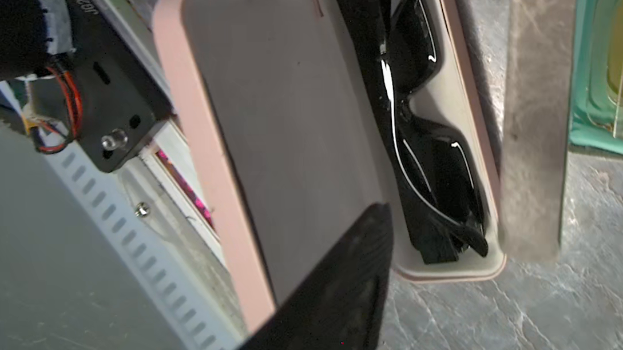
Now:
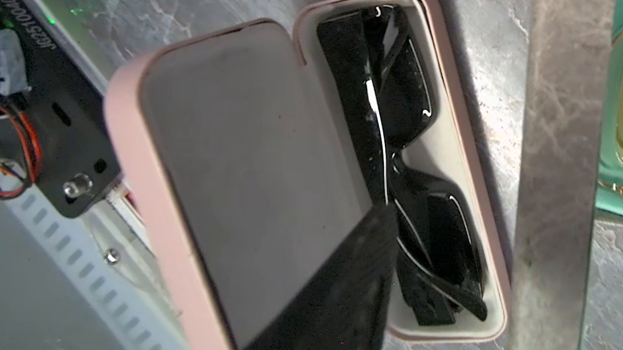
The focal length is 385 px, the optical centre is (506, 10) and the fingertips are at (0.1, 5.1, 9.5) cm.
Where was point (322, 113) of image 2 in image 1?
[338, 64]
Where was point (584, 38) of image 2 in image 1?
out of view
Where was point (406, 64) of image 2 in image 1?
[413, 14]
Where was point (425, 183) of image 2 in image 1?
[431, 129]
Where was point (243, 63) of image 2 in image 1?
[268, 9]
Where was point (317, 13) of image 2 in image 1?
out of view
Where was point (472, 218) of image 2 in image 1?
[475, 163]
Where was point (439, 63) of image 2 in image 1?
[443, 12]
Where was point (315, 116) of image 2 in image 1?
[331, 64]
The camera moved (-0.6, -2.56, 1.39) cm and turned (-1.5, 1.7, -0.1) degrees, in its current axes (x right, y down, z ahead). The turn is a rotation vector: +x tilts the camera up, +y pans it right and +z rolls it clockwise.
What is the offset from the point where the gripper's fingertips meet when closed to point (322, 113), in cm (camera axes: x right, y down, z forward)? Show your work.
Same point in image 1: (338, 64)
Lens distortion: small
Without the rotation = (338, 64) rotated by (1.5, -1.7, 0.1) degrees = (325, 54)
Shift in y = 54 − 113 = -59 px
Pixels from centre = 54 − 10 = 44 px
Depth = (focal length × move down − pixels from centre × move ahead) / shift = (385 × (-2.56) − 44 × 1.39) / (-59) = (-985.6 − 61.16) / (-59) = -1046.76 / (-59) = 17.7 cm
Right of the camera ≈ -8.5 cm
Down from the camera ≈ 4.4 cm
From the fingertips = (right, down, depth) − fingertips = (-8.5, 4.4, 17.7) − (0.1, 5.1, 9.5) = (-8.6, -0.7, 8.2) cm
Would the fingertips close on that exact spot? no
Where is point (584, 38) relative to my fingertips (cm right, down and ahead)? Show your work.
Same point in image 1: out of view, so can't triangulate
Depth by eye ≈ 7.8 cm
Right of the camera = (x − centre x) × depth / focal length = (584 − 506) × 7.8 / 385 = 1.6 cm
Down from the camera = (y − centre y) × depth / focal length = (38 − 10) × 7.8 / 385 = 0.6 cm
From the fingertips = (right, down, depth) − fingertips = (1.6, 0.6, 7.8) − (0.1, 5.1, 9.5) = (1.5, -4.5, -1.7) cm
Would the fingertips close on that exact spot? no
